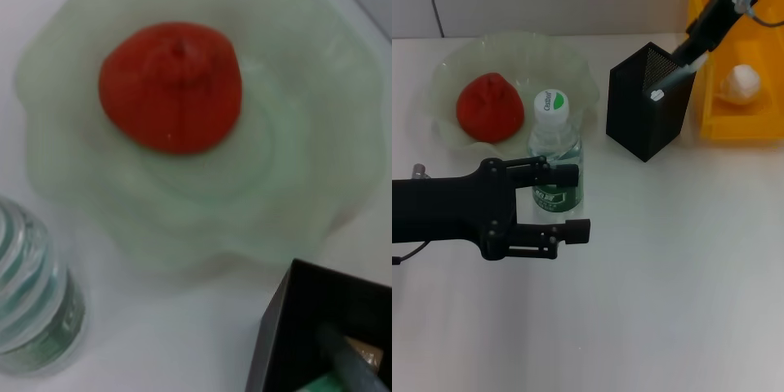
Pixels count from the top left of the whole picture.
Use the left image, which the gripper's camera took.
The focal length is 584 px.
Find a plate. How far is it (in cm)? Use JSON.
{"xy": [324, 121], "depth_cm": 40.0}
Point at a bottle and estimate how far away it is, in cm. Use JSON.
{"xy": [15, 294], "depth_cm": 22.4}
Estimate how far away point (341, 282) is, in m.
0.260
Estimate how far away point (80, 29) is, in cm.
35.9
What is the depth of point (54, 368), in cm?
31.1
